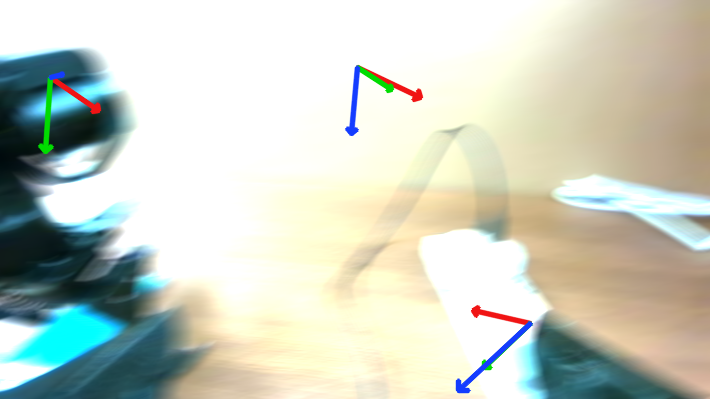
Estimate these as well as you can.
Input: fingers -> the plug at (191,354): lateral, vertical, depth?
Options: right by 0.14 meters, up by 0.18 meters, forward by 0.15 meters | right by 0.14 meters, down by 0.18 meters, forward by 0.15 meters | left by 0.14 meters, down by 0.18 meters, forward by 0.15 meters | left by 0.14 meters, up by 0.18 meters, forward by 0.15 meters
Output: left by 0.14 meters, down by 0.18 meters, forward by 0.15 meters
